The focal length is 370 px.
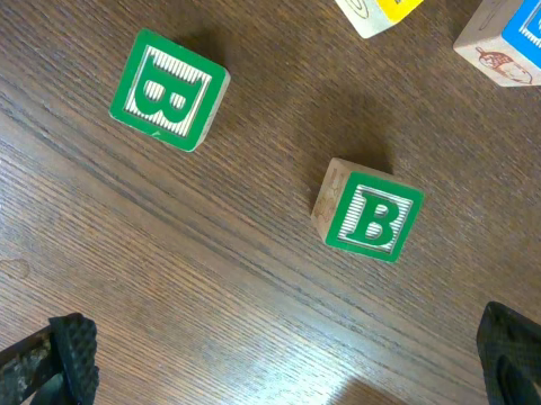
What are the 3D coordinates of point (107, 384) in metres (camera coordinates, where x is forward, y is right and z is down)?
(0.184, -0.082, 0.092)

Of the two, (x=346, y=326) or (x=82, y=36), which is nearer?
(x=82, y=36)

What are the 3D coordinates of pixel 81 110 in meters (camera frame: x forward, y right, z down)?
(0.148, -0.076, -0.037)

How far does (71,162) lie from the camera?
153 millimetres

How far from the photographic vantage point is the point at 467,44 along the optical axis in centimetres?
13.8

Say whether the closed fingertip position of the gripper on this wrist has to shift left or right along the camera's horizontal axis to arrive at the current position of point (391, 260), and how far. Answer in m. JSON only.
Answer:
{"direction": "right", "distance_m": 0.046}

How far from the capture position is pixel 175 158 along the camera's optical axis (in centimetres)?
15.5

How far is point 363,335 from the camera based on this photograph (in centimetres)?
18.4

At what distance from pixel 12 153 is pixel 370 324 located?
0.179 m

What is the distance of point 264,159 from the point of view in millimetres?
157

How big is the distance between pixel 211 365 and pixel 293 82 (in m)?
0.141

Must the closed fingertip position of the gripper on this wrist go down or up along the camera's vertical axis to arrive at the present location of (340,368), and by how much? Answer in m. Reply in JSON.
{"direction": "down", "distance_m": 0.053}

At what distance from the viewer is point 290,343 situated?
0.600 ft

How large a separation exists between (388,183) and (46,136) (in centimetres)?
13.7

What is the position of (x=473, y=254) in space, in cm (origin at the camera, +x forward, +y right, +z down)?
(17.5, 9.9, 2.5)

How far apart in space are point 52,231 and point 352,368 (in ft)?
0.522

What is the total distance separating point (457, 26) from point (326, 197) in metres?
0.088

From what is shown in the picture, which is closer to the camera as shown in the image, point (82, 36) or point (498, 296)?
point (82, 36)

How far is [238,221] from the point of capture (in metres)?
0.164

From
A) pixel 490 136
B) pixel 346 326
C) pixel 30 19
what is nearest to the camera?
pixel 30 19

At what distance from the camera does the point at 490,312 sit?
8.6 centimetres

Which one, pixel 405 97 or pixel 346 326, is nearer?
pixel 405 97

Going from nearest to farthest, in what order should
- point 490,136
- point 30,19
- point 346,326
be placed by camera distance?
point 30,19, point 490,136, point 346,326

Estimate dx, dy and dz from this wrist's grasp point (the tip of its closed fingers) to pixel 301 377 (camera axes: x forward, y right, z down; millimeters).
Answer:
(94, 16, 57)

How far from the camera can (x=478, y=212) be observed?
169 mm

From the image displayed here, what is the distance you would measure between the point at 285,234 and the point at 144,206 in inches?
2.49

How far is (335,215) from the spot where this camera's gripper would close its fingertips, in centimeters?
5.3
